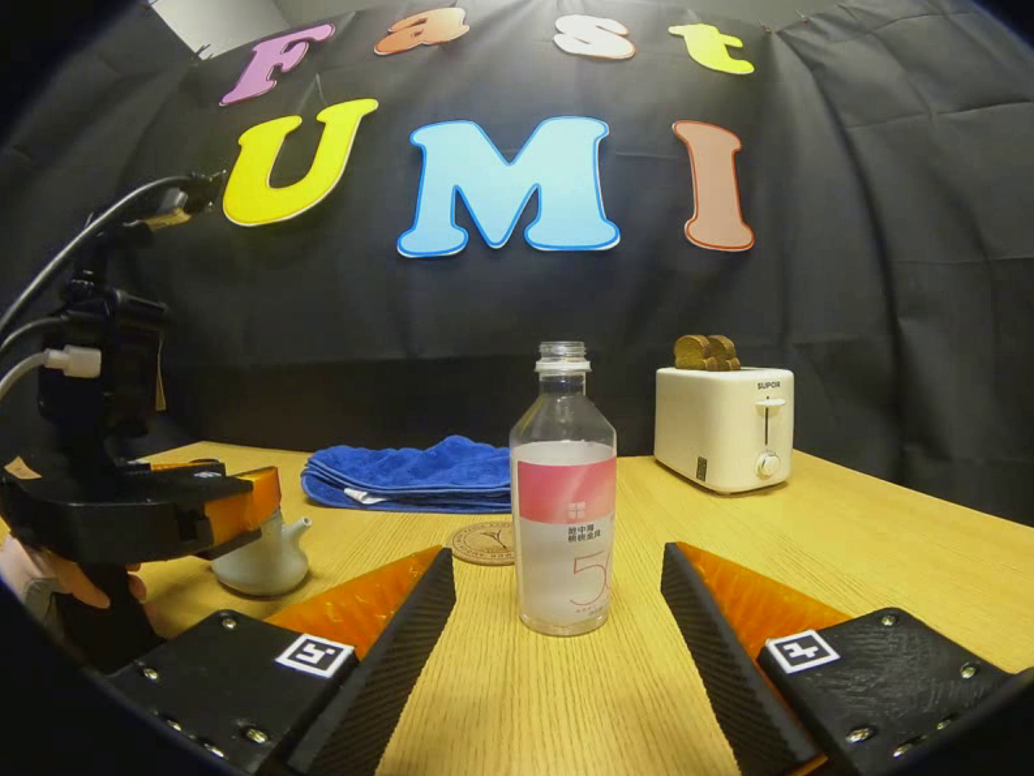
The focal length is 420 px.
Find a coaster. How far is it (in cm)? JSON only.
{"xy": [480, 544], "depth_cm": 33.2}
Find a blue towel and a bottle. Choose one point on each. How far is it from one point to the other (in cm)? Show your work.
Blue towel: pixel (445, 479), depth ≈ 43.9 cm
Bottle: pixel (561, 444), depth ≈ 19.9 cm
Offset across the image ≈ 15.5 cm
Depth offset = 43.9 - 19.9 = 24.0 cm
Total distance = √(offset across the image² + depth offset²) = √(15.5² + 24.0²) = 28.6 cm
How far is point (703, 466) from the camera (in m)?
0.48
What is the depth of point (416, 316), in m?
0.61
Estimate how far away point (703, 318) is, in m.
0.65
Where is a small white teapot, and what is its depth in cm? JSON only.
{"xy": [260, 570], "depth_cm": 20.3}
